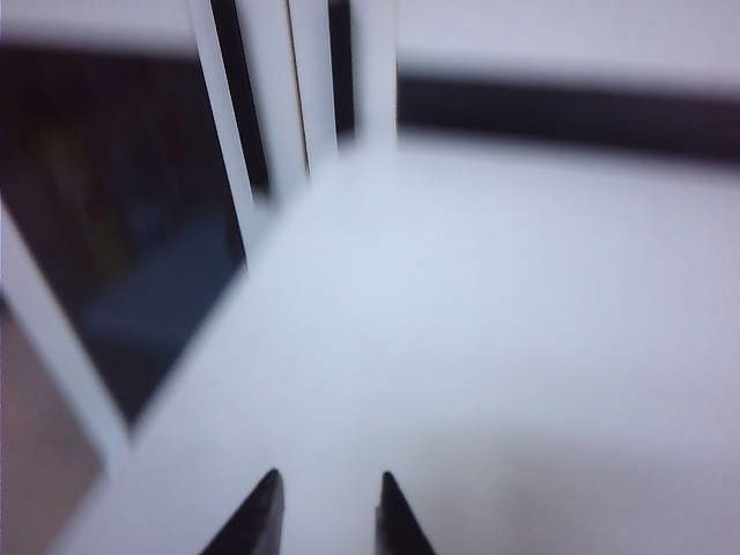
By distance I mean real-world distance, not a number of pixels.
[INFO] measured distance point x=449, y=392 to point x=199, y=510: 10.1 centimetres
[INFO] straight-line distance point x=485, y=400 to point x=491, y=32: 21.6 centimetres
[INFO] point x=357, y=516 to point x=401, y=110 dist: 26.1 centimetres
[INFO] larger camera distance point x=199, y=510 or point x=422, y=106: Point x=422, y=106
